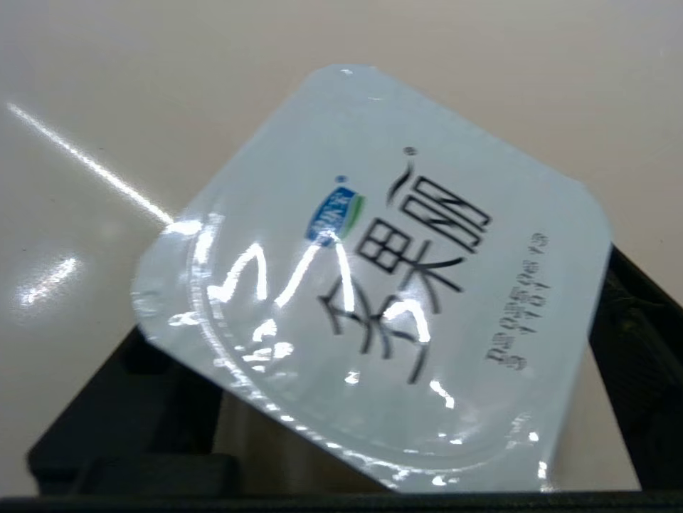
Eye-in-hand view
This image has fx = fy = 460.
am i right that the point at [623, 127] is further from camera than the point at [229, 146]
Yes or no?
yes
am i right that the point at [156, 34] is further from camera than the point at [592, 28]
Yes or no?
no
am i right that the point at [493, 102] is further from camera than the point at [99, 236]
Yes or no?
yes
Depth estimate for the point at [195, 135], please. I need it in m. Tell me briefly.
The point at [195, 135] appears at a camera distance of 0.159 m.
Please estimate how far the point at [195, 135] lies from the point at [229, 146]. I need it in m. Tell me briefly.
The point at [195, 135] and the point at [229, 146] sit about 0.012 m from each other.
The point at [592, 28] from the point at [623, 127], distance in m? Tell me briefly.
The point at [592, 28] and the point at [623, 127] are 0.063 m apart.
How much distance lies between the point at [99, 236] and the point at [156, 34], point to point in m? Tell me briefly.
The Euclidean distance from the point at [99, 236] to the point at [156, 34] measures 0.084 m.
